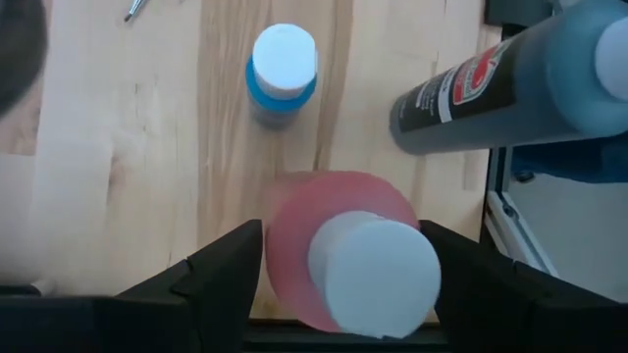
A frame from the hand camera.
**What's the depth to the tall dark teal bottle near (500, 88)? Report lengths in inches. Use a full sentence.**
The distance between the lens and the tall dark teal bottle near (500, 88) is 5.1 in.

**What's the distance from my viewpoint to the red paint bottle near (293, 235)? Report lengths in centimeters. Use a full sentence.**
Relative to the camera, the red paint bottle near (293, 235) sits at a depth of 9.0 cm.

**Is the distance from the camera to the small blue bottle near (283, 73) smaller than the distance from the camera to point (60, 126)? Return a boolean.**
true

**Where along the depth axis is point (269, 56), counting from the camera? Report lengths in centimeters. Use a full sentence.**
Seen from the camera, point (269, 56) lies at a depth of 12.3 cm.

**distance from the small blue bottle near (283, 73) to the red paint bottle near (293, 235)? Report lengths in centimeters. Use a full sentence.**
Going straight from the small blue bottle near (283, 73) to the red paint bottle near (293, 235) covers 6.7 cm.

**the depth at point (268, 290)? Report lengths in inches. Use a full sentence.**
From the viewpoint of this photo, point (268, 290) is 8.8 in away.

